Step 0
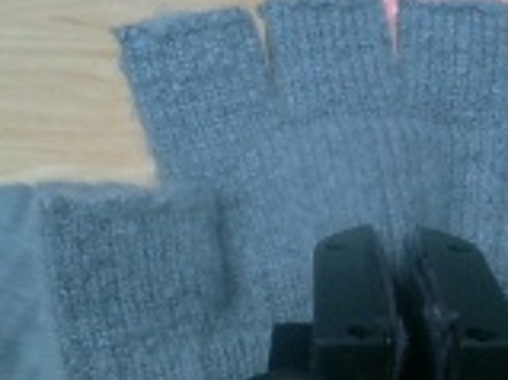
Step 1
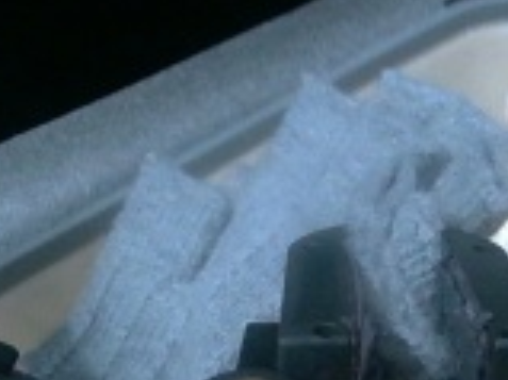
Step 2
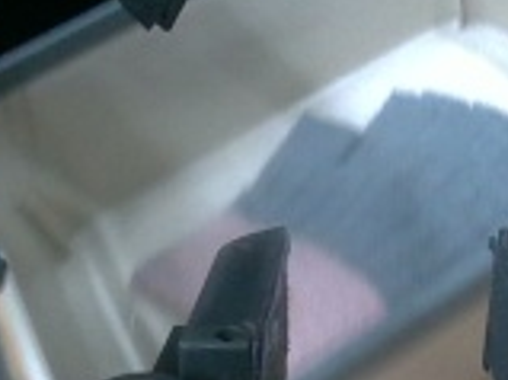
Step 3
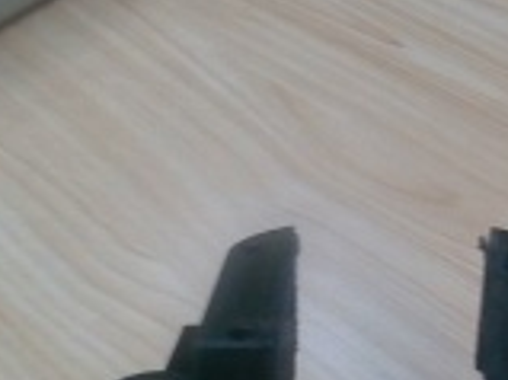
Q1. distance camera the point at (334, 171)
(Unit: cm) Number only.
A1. 27.5

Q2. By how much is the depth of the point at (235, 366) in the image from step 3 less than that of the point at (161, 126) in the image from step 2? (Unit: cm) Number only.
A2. 25.3

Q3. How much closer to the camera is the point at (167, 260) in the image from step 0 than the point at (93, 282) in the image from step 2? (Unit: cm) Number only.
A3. 20.3

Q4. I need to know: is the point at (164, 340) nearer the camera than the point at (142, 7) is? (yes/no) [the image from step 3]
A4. Yes.

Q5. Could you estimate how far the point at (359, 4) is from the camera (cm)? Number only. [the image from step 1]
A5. 146.7

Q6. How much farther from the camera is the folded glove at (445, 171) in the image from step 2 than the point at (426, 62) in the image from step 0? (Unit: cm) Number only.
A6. 18.8

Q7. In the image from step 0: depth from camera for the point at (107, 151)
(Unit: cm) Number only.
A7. 27.0

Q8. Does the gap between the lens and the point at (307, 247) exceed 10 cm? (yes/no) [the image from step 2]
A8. Yes.

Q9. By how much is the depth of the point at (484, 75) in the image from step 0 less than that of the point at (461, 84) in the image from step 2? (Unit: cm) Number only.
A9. 22.8

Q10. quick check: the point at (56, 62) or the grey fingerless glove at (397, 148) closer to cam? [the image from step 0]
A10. grey fingerless glove at (397, 148)

